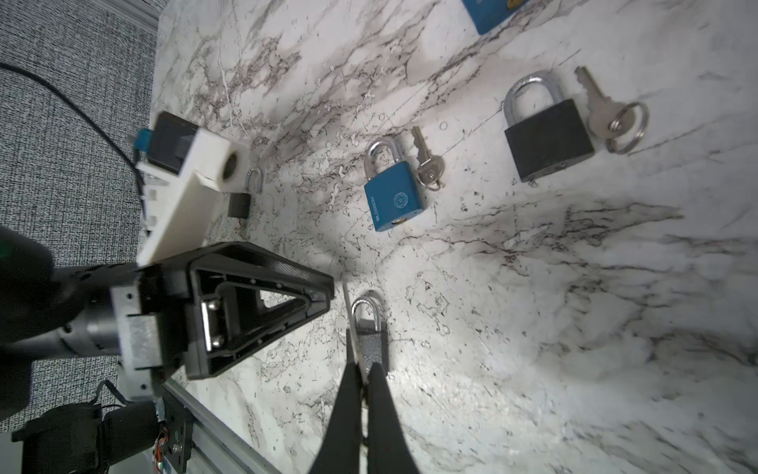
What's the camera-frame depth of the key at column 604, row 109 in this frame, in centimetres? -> 12.6 cm
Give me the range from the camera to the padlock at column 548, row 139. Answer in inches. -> 5.1 in
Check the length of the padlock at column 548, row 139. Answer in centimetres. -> 5.4 cm
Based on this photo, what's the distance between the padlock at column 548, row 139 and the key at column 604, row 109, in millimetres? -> 27 mm
